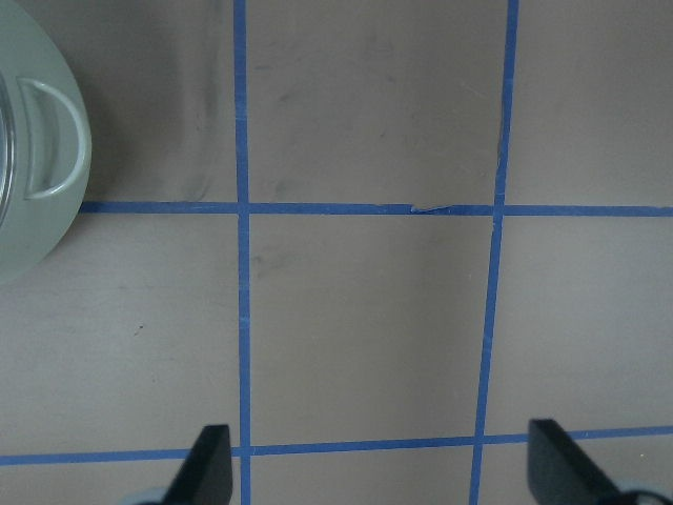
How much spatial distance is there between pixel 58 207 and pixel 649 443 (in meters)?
0.619

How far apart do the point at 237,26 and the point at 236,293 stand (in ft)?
0.755

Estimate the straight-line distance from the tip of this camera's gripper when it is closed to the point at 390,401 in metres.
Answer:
0.340

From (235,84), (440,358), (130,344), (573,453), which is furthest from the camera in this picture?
(440,358)

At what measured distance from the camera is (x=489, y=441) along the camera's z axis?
19.95 inches

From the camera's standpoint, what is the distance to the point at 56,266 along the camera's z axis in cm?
42.5

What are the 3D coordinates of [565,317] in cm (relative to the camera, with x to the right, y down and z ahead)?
(22.4, 6.8, 48.9)

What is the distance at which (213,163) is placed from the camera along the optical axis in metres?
0.424

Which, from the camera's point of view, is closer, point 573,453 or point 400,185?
point 573,453

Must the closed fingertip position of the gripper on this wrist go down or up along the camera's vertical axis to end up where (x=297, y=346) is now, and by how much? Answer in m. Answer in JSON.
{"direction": "down", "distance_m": 0.033}

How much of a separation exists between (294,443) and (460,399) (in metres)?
0.172

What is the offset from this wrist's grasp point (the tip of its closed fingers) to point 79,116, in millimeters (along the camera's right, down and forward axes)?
(-173, -142, 138)

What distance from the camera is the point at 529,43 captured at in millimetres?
434

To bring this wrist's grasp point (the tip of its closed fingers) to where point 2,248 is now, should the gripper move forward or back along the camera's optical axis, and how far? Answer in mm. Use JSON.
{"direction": "forward", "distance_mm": 152}

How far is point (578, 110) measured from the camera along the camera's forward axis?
0.451 m

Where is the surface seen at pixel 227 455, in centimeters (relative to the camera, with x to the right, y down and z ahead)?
(-3.3, 6.0, 14.1)

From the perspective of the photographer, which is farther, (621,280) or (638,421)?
(638,421)

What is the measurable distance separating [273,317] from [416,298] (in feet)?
0.451

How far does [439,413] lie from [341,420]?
0.328 ft

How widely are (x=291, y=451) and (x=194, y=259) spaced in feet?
0.704

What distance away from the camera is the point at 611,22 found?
439 mm

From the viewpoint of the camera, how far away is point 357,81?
1.391 ft

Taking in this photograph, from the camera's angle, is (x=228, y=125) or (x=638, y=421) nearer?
(x=228, y=125)

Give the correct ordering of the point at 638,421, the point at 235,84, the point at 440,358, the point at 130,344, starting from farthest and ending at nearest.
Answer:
1. the point at 638,421
2. the point at 440,358
3. the point at 130,344
4. the point at 235,84

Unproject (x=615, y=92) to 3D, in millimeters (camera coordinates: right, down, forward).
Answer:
(254, -147, 452)

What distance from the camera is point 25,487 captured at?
0.460 meters

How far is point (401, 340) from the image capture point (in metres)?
0.474
